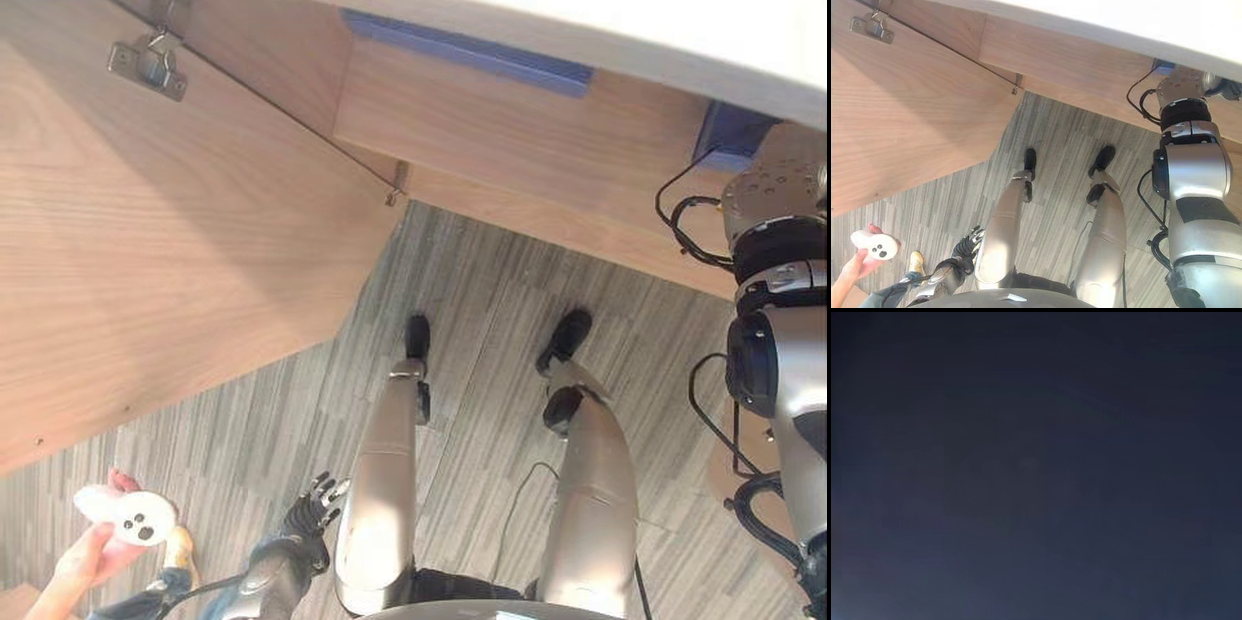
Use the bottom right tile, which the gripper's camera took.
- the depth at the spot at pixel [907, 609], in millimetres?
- 88mm.
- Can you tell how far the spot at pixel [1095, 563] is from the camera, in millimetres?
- 71mm.
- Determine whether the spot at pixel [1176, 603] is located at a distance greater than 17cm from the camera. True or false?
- False.
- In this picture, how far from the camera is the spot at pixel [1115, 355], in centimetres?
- 5.7cm.
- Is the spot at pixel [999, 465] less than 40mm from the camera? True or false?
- False.
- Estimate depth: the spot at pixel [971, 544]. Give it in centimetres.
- 7.7cm.
